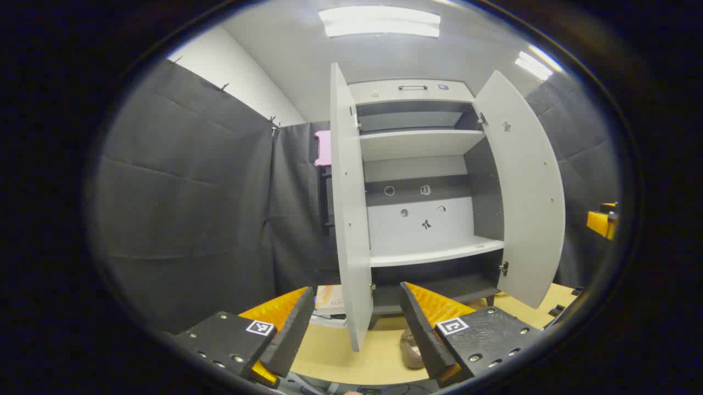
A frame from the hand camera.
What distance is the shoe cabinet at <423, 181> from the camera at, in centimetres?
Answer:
approx. 73.8 centimetres
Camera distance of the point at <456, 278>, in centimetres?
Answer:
approx. 60.9 centimetres
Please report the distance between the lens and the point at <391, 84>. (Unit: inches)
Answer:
approx. 22.1 inches
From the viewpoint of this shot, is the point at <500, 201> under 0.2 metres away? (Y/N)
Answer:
N
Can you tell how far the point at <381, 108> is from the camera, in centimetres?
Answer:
approx. 62.6 centimetres
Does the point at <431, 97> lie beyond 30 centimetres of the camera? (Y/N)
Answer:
Y
